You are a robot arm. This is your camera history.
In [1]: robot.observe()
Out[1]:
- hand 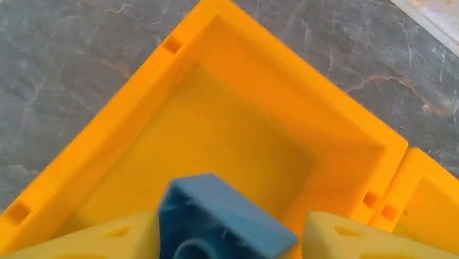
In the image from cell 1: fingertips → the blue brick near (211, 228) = 0.5 centimetres
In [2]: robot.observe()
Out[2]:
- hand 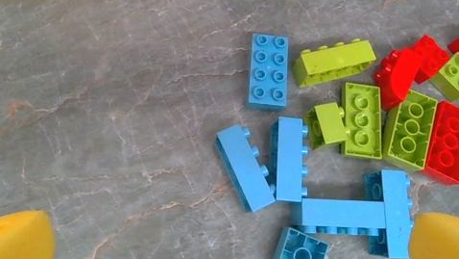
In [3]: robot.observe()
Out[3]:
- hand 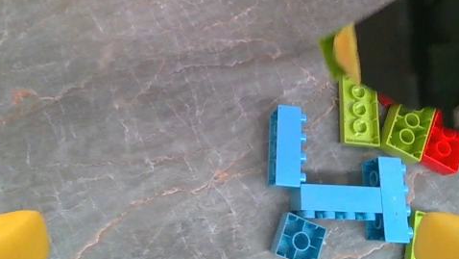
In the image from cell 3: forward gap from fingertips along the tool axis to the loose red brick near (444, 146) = 20.1 centimetres
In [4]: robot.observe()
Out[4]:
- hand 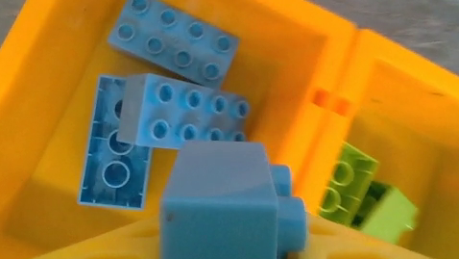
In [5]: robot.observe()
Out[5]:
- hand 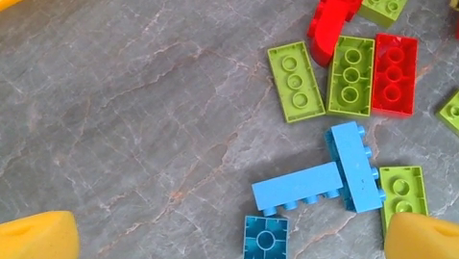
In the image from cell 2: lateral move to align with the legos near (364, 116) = Right: 11.5 centimetres
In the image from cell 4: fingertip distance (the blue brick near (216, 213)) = 3.9 centimetres
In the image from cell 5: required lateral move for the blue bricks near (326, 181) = Right
